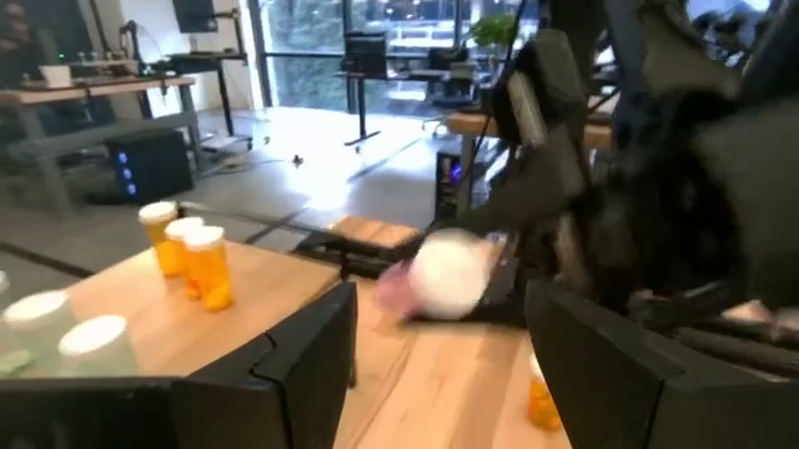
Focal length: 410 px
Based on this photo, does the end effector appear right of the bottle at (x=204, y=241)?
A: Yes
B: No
A
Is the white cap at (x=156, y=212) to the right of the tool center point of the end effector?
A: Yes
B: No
B
